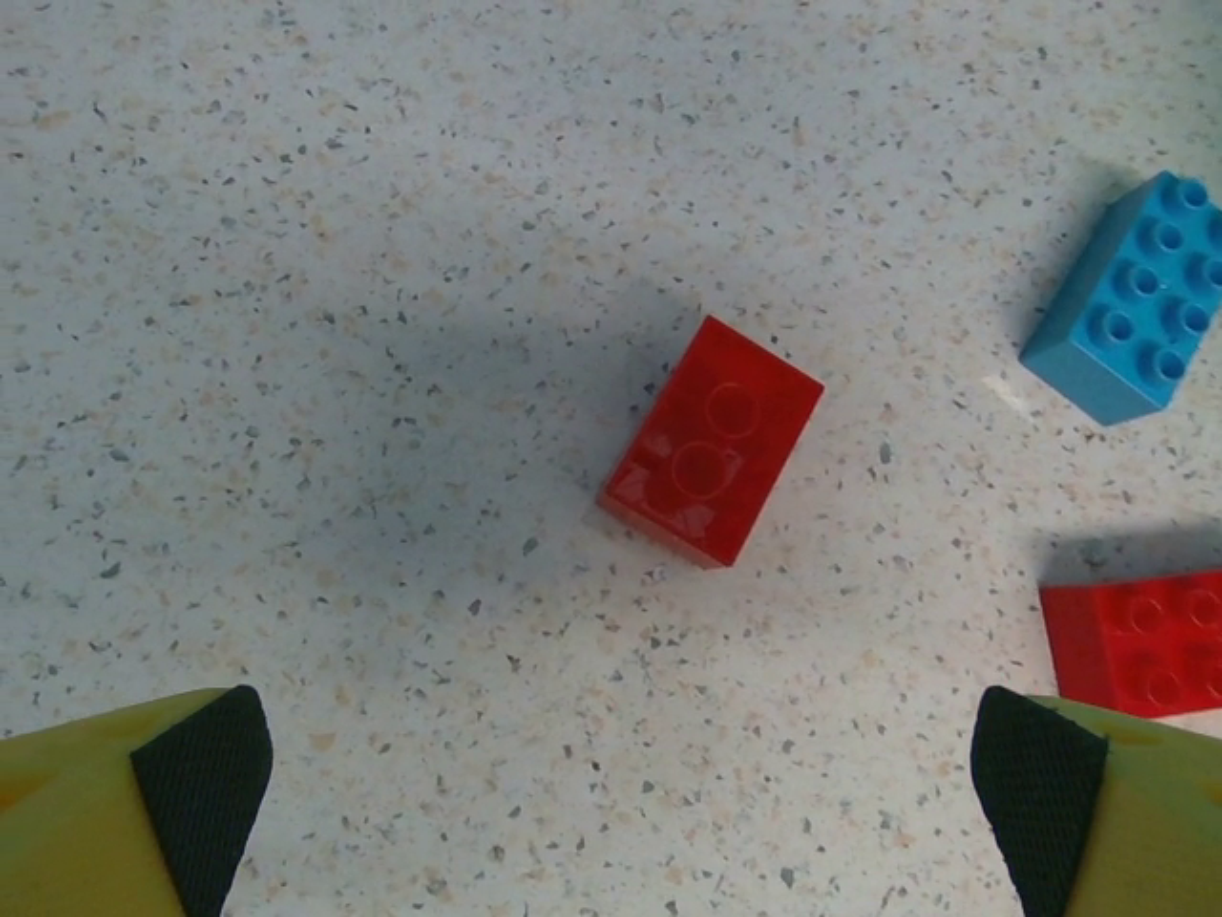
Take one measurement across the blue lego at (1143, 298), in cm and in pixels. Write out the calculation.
Actual size ≈ 3.8 cm
Endpoints: (1076, 260), (1205, 334)
Size in pixels = √((1205 − 1076)² + (334 − 260)²) = 149 px
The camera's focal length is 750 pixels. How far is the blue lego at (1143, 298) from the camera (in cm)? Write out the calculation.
Distance = focal length × actual size / size in pixels = 750 × 3.8 / 149 = 19.1 cm
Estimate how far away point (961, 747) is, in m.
0.182
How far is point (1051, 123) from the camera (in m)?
0.222
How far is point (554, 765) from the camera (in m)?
0.168
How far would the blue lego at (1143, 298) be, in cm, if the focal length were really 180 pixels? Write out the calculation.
Distance = focal length × actual size / size in pixels = 180 × 3.8 / 149 = 4.6 cm
